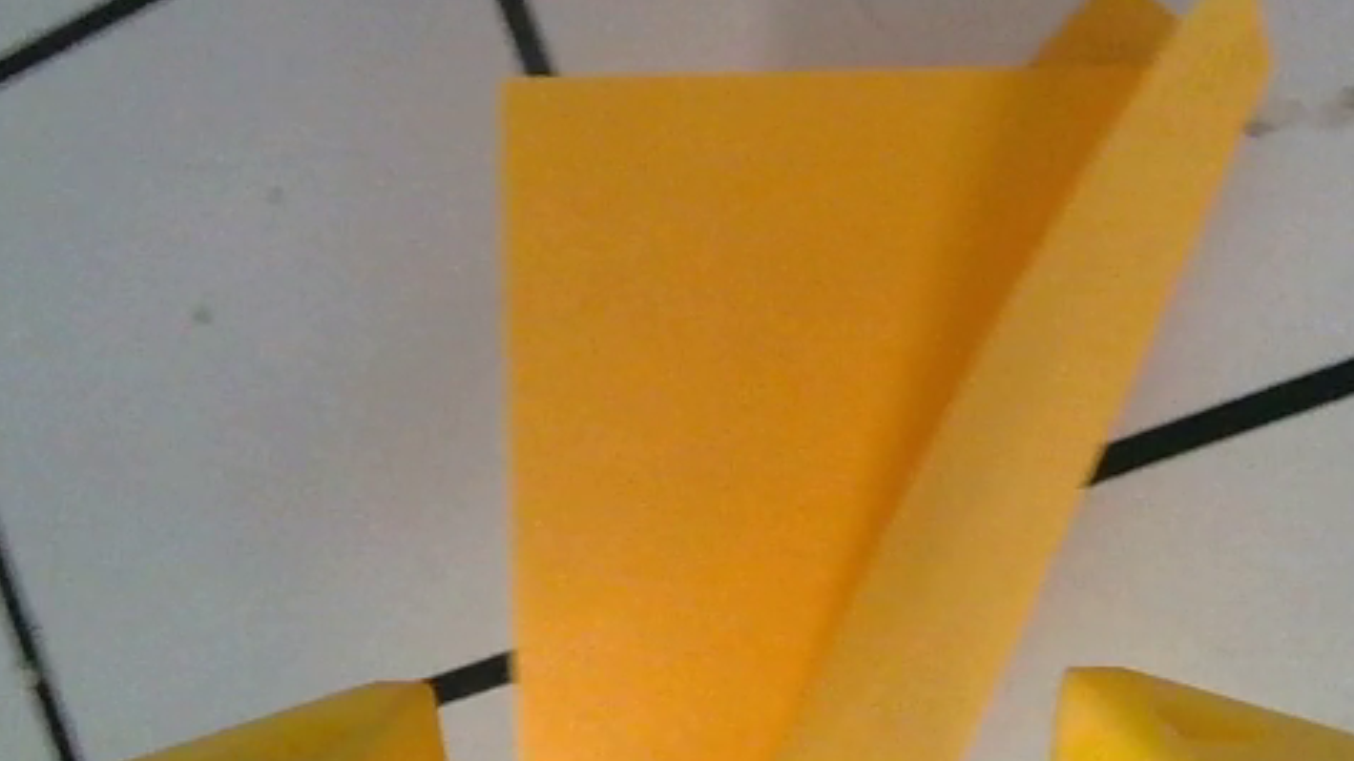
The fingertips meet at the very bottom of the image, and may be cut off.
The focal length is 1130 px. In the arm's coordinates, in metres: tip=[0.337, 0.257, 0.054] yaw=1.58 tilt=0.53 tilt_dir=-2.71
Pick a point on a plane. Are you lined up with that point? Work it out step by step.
Plane: pixel (719, 487)
Going straight down, the gripper lands at: (811, 634)
Offset right in the picture ≈ -0.011 m
Offset up in the picture ≈ 0.016 m
Picture right, in the arm's axes = (cos(yaw), sin(yaw)) = (cos(1.58), sin(1.58)) = (-0.009, 1.000)
Picture up, in the arm's axes = (-sin(yaw), cos(yaw)) = (-1.000, -0.009)
Move = offset right * picture right + offset up * picture up = -0.011 * (-0.009, 1.000) + 0.016 * (-1.000, -0.009) = (-0.016, -0.011) m
Target = tip + move = (0.337, 0.257) + (-0.016, -0.011) = (0.321, 0.246) m
Distance to move = sqrt((-0.016)^2 + (-0.011)^2) = 0.019 m
Lined up (within 0.02 m)? 0.019 < 0.02, so yes
